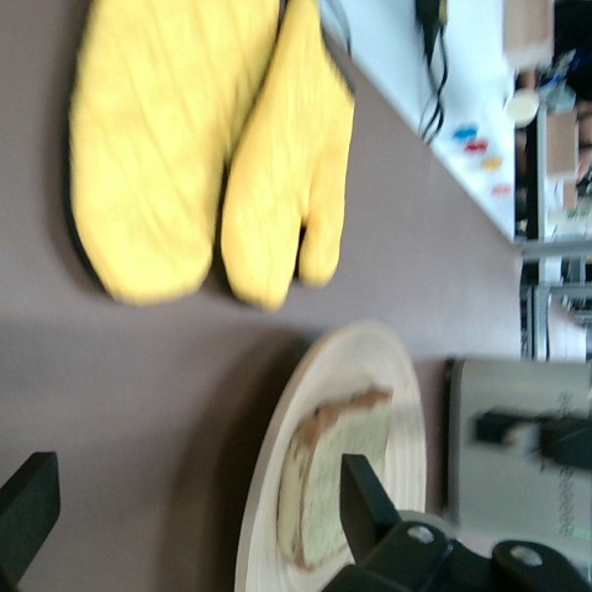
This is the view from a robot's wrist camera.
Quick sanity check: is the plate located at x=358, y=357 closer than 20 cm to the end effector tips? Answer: No.
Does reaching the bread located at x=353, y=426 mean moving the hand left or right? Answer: Right.
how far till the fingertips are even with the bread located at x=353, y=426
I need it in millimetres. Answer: 181 mm.
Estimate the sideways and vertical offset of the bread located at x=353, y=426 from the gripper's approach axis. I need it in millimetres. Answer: Right 100 mm, down 45 mm.
